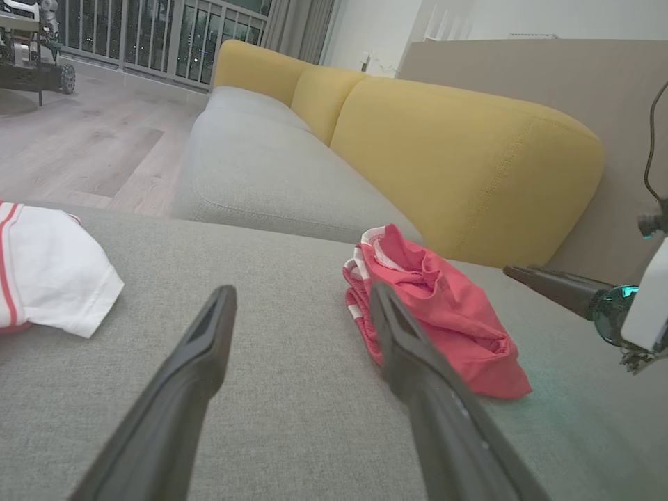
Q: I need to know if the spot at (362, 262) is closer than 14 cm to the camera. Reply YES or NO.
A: NO
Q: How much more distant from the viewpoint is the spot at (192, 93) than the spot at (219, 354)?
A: 300.1 cm
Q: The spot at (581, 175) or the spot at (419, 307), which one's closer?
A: the spot at (419, 307)
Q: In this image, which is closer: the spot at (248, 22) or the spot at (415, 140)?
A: the spot at (415, 140)
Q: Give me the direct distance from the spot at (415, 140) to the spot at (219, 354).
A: 100.9 cm
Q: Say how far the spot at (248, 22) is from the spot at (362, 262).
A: 363.6 cm
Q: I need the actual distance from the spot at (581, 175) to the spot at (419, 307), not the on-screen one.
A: 68.9 cm
